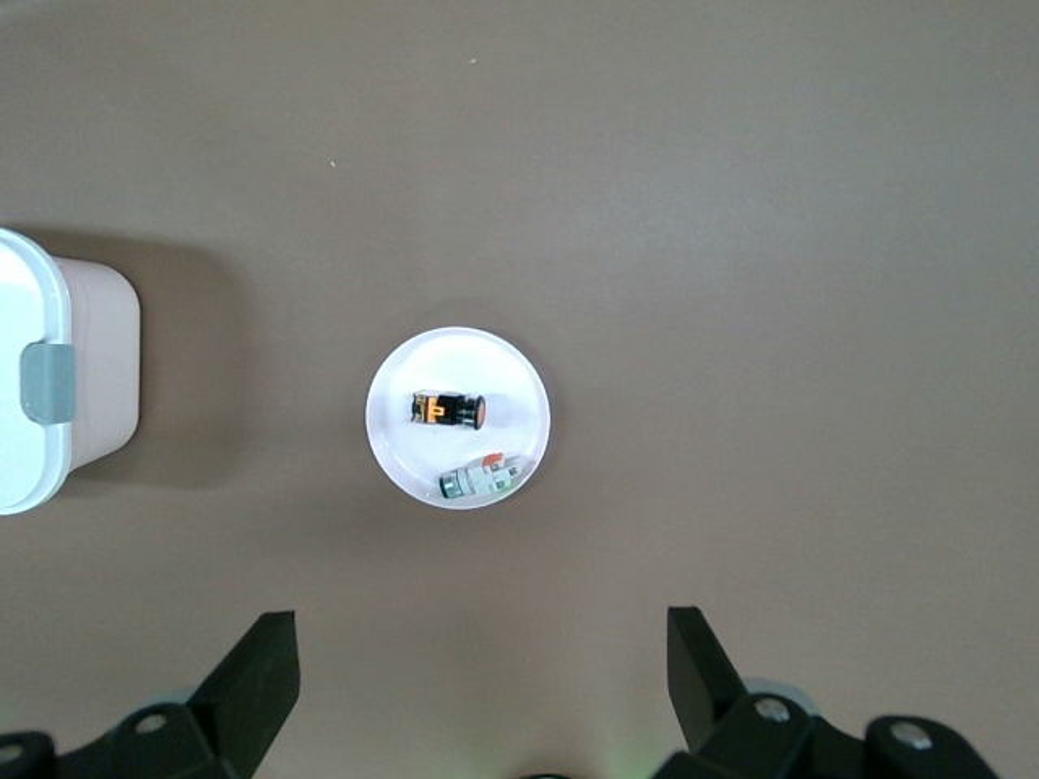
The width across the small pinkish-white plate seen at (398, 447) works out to 187mm.
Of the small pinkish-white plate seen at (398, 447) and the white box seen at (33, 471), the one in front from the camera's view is the white box.
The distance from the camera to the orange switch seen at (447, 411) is 605mm.
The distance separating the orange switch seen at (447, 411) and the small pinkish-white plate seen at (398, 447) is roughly 81mm.
